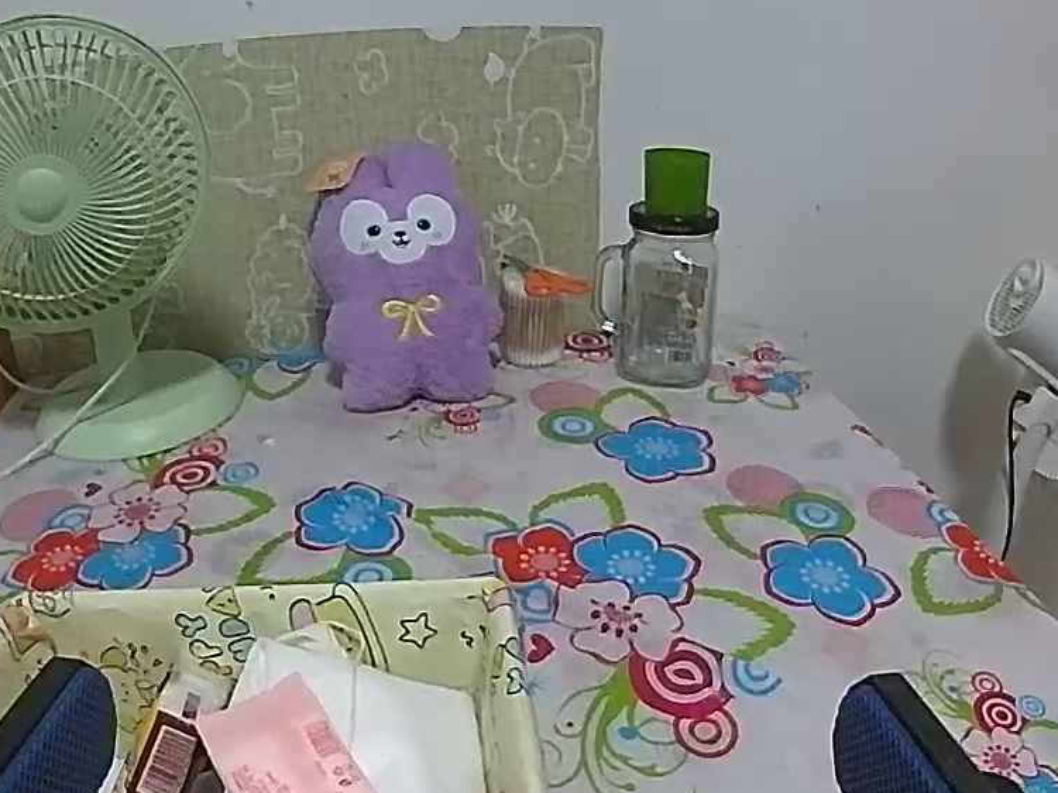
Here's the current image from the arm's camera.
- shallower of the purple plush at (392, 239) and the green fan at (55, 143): green fan
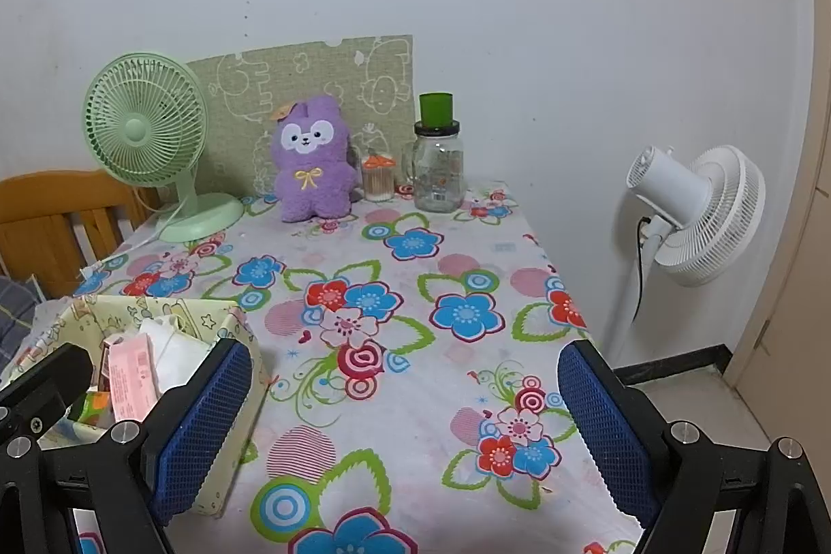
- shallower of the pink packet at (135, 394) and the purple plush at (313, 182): pink packet
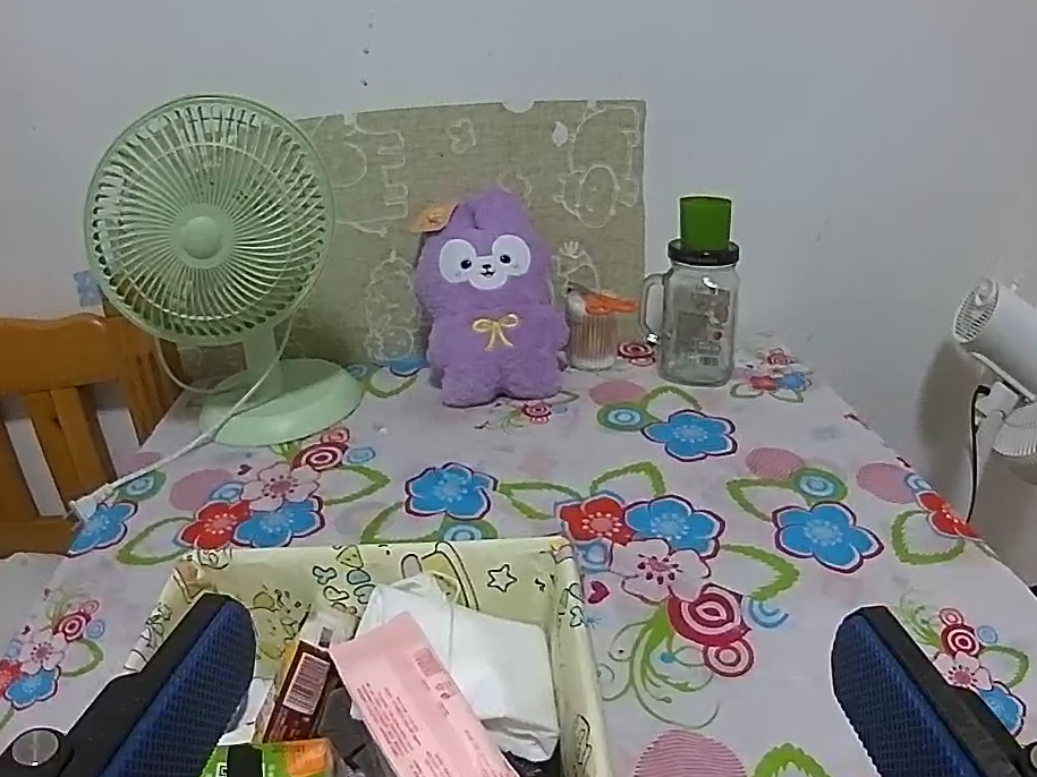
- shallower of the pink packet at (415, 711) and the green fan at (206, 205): pink packet
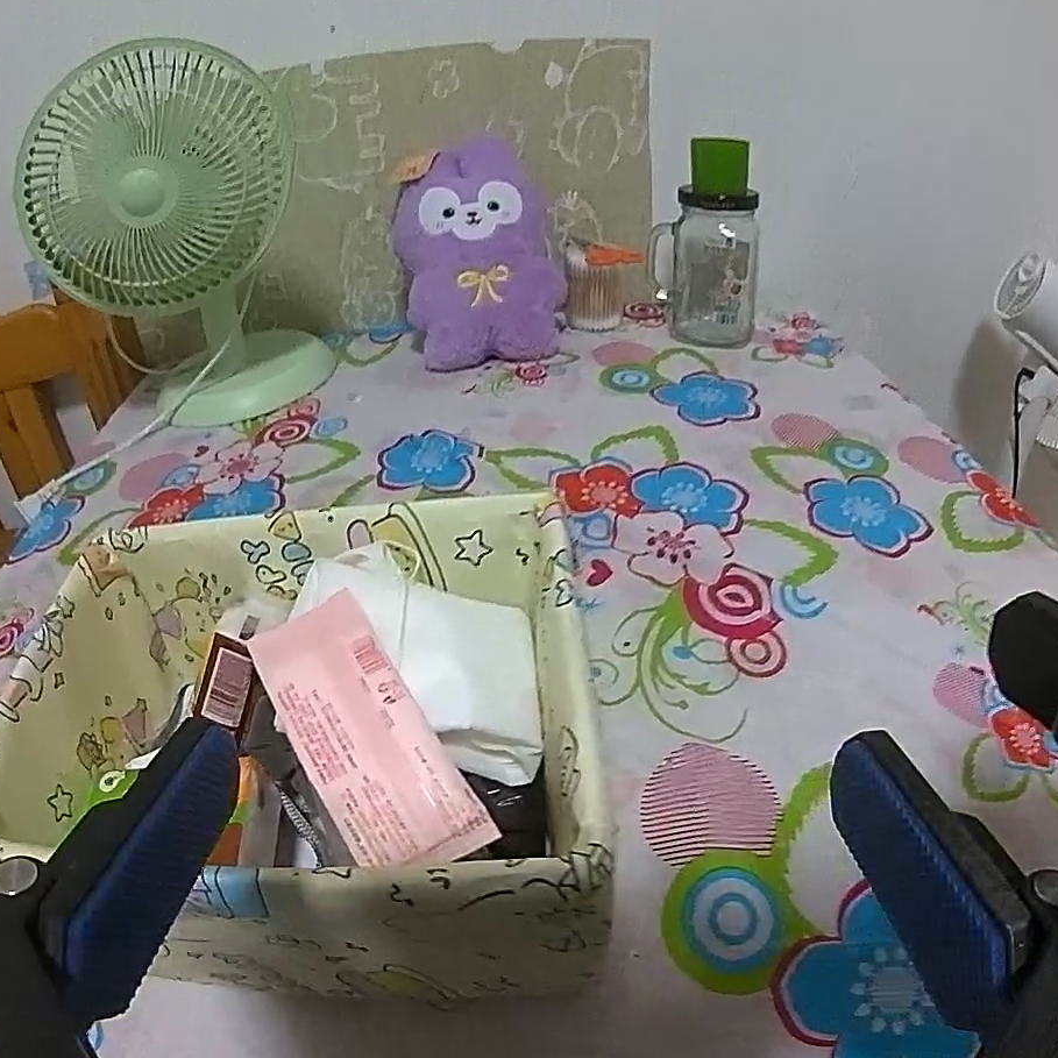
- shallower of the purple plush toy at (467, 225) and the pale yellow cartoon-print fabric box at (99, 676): pale yellow cartoon-print fabric box
